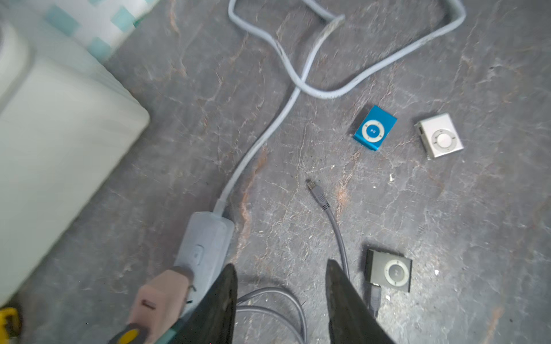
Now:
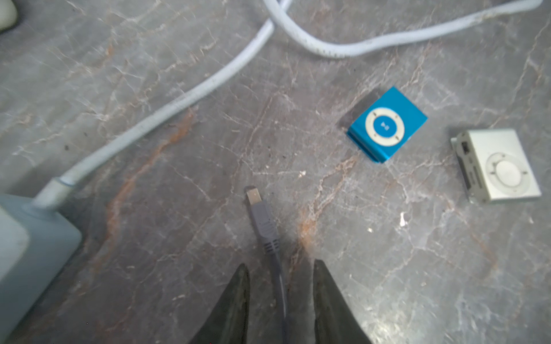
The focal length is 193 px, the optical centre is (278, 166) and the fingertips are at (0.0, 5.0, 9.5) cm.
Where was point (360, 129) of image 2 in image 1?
[360, 135]
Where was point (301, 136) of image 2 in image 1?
[327, 145]
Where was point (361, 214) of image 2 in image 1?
[368, 180]
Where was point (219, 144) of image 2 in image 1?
[284, 161]
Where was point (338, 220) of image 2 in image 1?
[357, 186]
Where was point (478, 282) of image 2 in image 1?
[434, 199]
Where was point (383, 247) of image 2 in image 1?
[383, 194]
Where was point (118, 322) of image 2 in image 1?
[263, 254]
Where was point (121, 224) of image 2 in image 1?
[249, 213]
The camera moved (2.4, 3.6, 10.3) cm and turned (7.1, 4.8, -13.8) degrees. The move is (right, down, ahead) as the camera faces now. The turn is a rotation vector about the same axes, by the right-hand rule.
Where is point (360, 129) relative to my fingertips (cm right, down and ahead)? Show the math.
Same point in image 1: (360, 135)
Lens distortion: small
Without the rotation = (360, 135) rotated by (-7.1, -4.8, 13.8) degrees = (343, 177)
Parallax in y = 177 - 129 = 48 px
Pixels from centre = 177 - 166 = 11 px
Depth = (focal length * move down - pixels from centre * move ahead) / parallax = (193 * 3.6 - 11 * 10.3) / 48 = (694.8 - 113.3) / 48 = 581.5 / 48 = 12.1 cm
Right of the camera = (x - centre x) * depth / focal length = (360 - 278) * 12.1 / 193 = 5.1 cm
Down from the camera = (y - centre y) * depth / focal length = (129 - 166) * 12.1 / 193 = -2.3 cm
Offset = (right, down, depth) - fingertips = (5.1, -2.3, 12.1) - (0.0, 5.0, 9.5) = (5.1, -7.3, 2.6) cm
Would the fingertips close on that exact spot? no
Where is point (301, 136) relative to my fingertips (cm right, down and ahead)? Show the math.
Same point in image 1: (327, 145)
Lens distortion: small
Without the rotation = (327, 145) rotated by (-7.1, -4.8, 13.8) degrees = (311, 179)
Parallax in y = 179 - 136 = 43 px
Pixels from centre = 179 - 166 = 13 px
Depth = (focal length * move down - pixels from centre * move ahead) / parallax = (193 * 3.6 - 13 * 10.3) / 43 = (694.8 - 133.9) / 43 = 560.9 / 43 = 13.0 cm
Right of the camera = (x - centre x) * depth / focal length = (301 - 278) * 13.0 / 193 = 1.5 cm
Down from the camera = (y - centre y) * depth / focal length = (136 - 166) * 13.0 / 193 = -2.0 cm
Offset = (right, down, depth) - fingertips = (1.5, -2.0, 13.0) - (0.0, 5.0, 9.5) = (1.5, -7.0, 3.5) cm
Would the fingertips close on that exact spot? no
